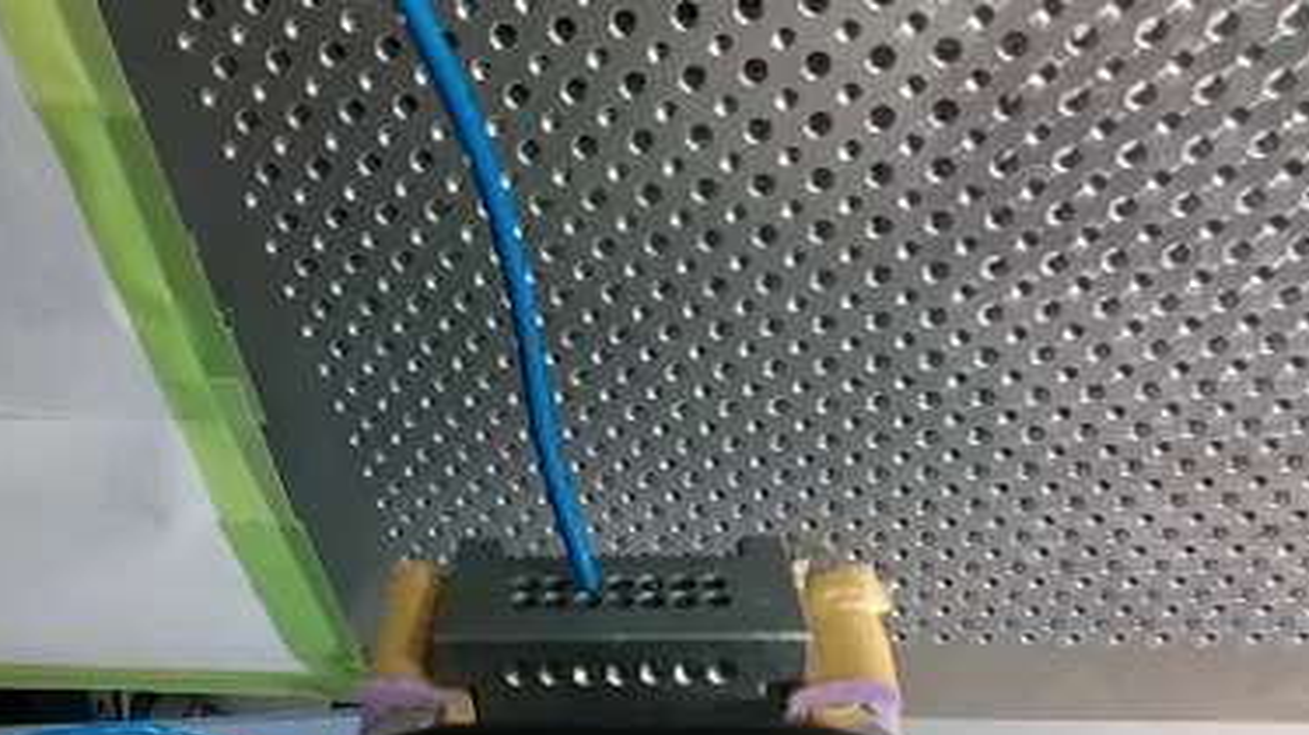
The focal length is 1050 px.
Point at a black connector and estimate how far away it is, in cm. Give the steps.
Location: (621, 638)
Edges: (435, 633), (802, 629)
Apparent size = √((802 - 435)² + (633 - 629)²) = 367 px
Physical size ≈ 3.9 cm
Distance = focal length · physical size / apparent size = 1050 · 3.9 / 367 = 11.2 cm
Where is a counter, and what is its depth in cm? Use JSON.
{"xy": [1009, 264], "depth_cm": 37.9}
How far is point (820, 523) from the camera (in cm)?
47.7
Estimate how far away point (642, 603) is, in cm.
11.7
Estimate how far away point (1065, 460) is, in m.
0.435
